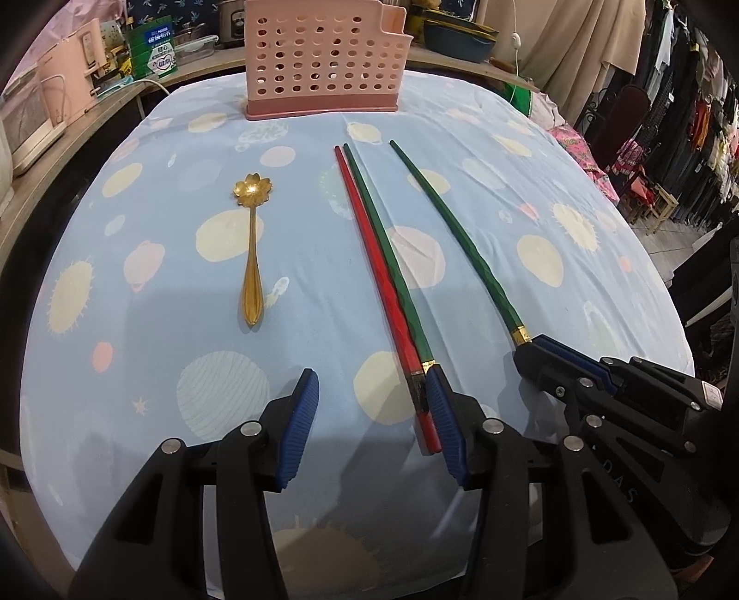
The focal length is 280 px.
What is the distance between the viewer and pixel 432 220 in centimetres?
18.8

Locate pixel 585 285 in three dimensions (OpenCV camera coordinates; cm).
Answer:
(17.4, -1.2, 18.1)

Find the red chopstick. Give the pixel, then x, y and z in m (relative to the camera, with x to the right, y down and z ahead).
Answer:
(381, 269), at (0.006, -0.017, 0.158)

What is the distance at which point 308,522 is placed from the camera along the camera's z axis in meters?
0.090

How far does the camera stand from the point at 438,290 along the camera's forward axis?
15.8 centimetres

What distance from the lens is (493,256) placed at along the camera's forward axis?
179 millimetres

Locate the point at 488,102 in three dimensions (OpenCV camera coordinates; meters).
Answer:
(0.219, -0.364, 0.399)

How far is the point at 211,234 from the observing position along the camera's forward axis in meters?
0.160

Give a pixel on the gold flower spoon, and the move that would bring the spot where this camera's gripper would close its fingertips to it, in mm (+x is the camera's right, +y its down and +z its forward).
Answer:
[251,259], offset (-68, -58, 23)

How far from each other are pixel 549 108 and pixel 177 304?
1.274m

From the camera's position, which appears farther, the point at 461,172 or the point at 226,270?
the point at 461,172

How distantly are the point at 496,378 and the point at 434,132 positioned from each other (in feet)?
0.846

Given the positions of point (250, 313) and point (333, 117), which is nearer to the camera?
point (250, 313)

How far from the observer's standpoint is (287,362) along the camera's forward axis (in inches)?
5.02

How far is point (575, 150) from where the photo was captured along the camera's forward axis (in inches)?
27.38

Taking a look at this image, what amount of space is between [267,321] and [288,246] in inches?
1.98

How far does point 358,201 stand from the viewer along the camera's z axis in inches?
7.34

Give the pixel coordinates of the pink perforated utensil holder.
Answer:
(323, 56)

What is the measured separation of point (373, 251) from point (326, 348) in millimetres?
64

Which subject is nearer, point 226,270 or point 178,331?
point 178,331
